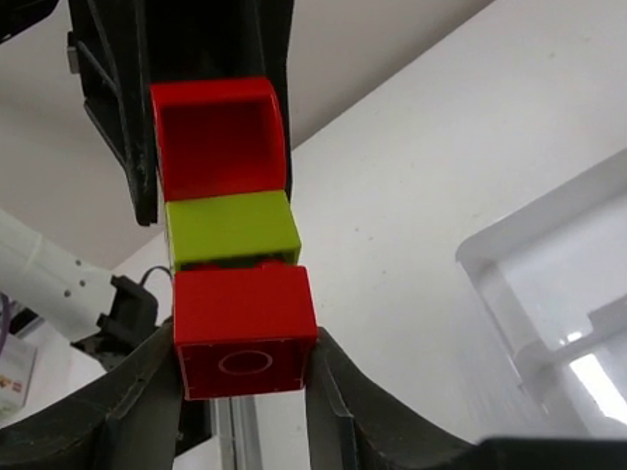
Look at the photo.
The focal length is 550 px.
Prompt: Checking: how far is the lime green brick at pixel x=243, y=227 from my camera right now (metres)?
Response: 0.137 m

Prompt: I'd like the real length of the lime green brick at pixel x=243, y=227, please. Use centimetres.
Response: 3.1 cm

